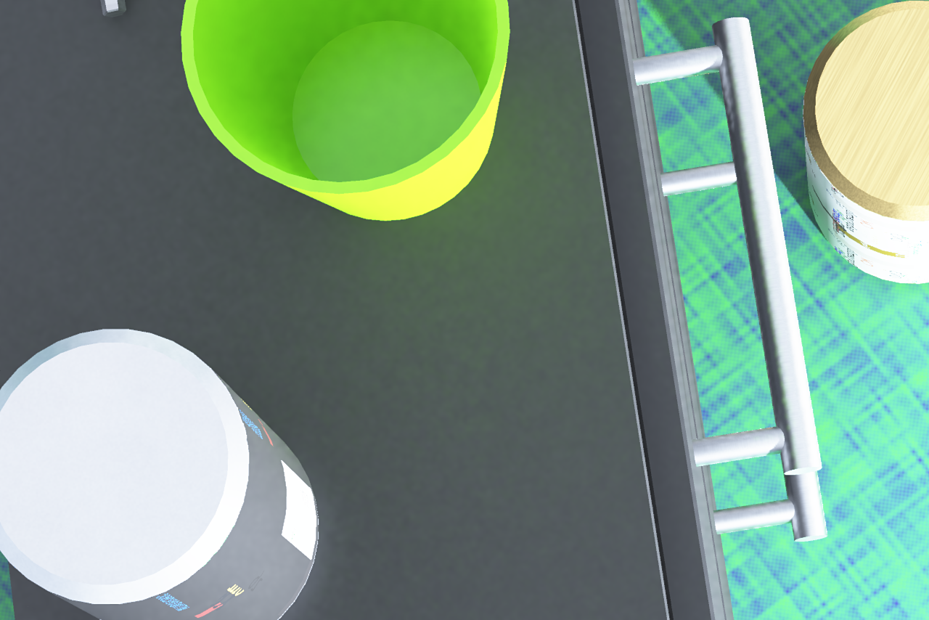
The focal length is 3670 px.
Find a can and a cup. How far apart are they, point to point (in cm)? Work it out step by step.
Can: pixel (149, 486), depth ≈ 86.4 cm
Cup: pixel (352, 94), depth ≈ 100.0 cm
Offset across the image ≈ 10.9 cm
Depth offset = 100.0 - 86.4 = 13.6 cm
Distance = √(offset across the image² + depth offset²) = √(10.9² + 13.6²) = 17.4 cm
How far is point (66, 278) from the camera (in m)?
1.003
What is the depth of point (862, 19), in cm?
120.2
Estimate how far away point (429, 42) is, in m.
1.001
